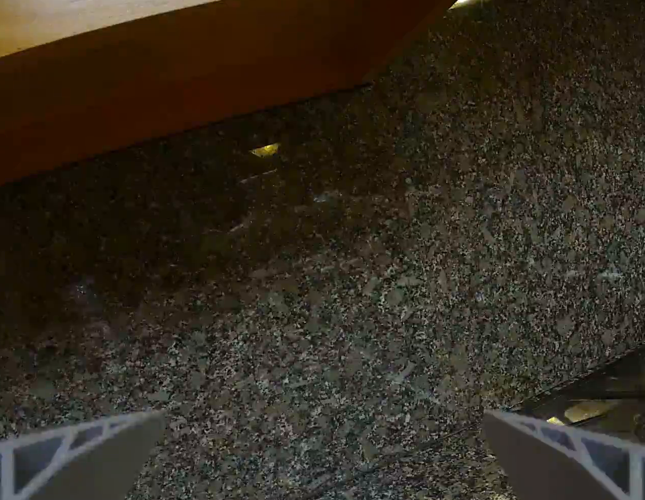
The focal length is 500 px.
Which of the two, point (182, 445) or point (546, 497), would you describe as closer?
point (546, 497)

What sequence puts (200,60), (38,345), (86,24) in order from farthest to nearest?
(38,345), (200,60), (86,24)

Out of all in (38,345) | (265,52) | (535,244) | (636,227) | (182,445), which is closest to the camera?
(265,52)

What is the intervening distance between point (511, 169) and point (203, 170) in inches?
15.45

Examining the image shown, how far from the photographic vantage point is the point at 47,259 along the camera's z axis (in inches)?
19.68

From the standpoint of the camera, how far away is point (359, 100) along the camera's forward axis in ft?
1.93

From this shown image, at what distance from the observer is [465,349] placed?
0.62 meters

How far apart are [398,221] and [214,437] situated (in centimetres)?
33.6

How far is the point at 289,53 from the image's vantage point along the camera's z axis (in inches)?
15.84

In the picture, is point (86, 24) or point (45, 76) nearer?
point (86, 24)

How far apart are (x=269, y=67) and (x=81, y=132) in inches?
6.94

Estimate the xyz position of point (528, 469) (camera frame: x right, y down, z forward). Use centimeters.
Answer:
(4.0, 4.2, 8.9)

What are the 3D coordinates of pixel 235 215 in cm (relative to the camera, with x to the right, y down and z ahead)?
(-9.6, -4.0, 55.1)

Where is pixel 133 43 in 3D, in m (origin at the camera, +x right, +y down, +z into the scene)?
(-0.113, -0.125, 0.289)

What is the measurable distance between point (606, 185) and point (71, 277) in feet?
2.32

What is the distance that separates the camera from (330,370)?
1.897ft

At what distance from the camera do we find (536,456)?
0.09 metres

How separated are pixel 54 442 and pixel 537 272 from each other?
663 millimetres

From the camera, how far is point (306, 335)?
57.1cm

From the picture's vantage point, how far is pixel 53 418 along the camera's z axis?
1.635 ft

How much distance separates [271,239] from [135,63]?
27.3 cm

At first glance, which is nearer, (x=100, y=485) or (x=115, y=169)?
(x=100, y=485)

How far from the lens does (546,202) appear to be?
0.66m
